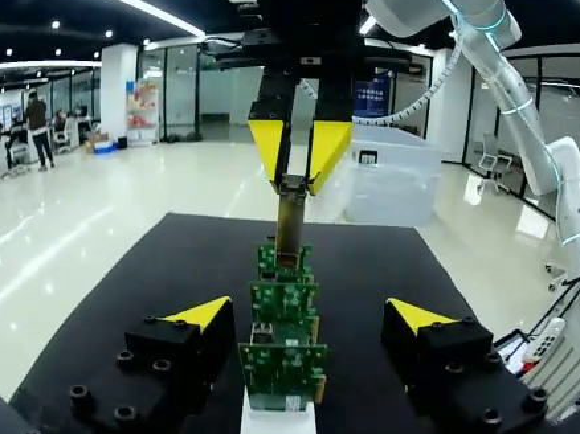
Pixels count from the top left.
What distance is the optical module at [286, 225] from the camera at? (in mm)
Estimated at 156 mm.
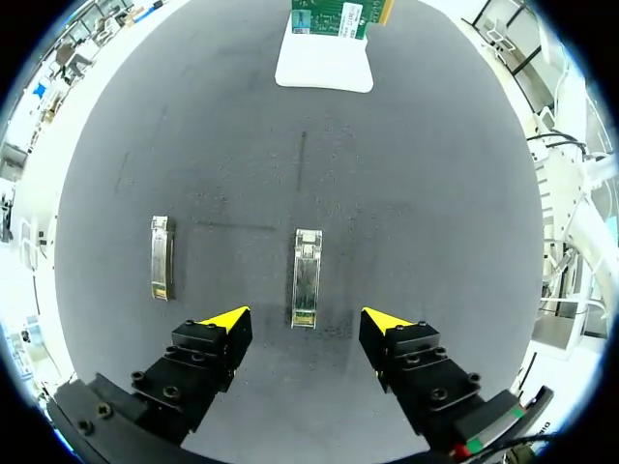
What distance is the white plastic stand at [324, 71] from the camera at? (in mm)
Estimated at 129 mm.
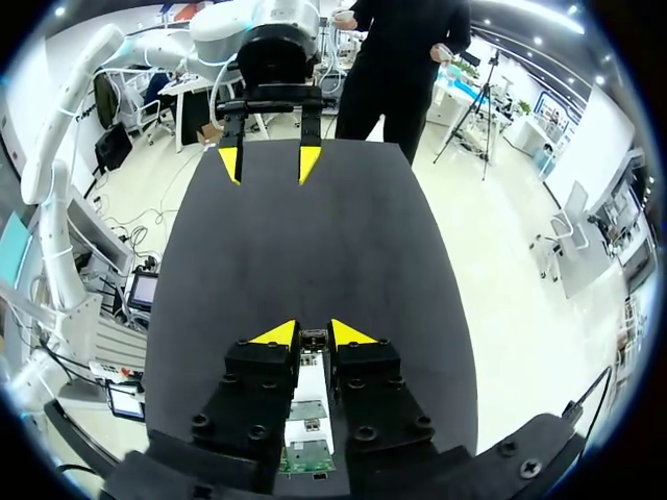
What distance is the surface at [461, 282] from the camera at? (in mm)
Estimated at 1275 mm.
